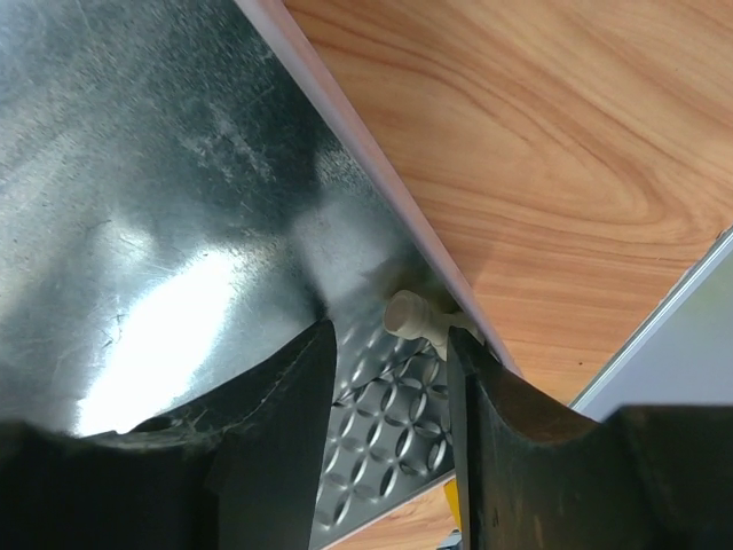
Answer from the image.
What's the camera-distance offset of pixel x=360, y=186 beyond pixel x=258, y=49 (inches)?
1.1 inches
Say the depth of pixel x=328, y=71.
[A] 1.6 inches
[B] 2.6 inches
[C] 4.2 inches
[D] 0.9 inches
[C] 4.2 inches
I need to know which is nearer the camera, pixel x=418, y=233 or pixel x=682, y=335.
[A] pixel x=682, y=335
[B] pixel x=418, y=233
[B] pixel x=418, y=233
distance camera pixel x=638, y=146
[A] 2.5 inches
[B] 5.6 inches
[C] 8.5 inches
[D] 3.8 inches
[B] 5.6 inches
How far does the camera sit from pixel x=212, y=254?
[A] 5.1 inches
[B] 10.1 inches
[A] 5.1 inches
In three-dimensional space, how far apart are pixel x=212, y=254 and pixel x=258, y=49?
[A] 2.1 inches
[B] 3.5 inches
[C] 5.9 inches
[A] 2.1 inches
